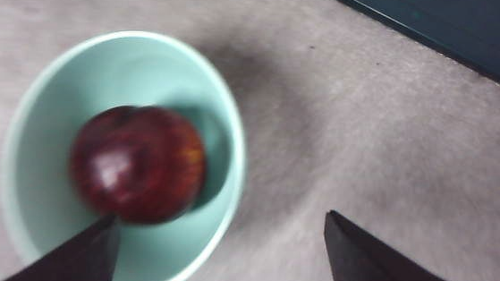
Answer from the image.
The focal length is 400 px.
Scanning this image right to left, as in Arabic, would you reach the plum after or before the centre?
Answer: after
Should a centred tool travel towards or away from the left side of the frame to grab the plum?
Answer: towards
Does the right side of the frame lie nearer to the bowl near (46, 103) than the left side does?
Answer: no
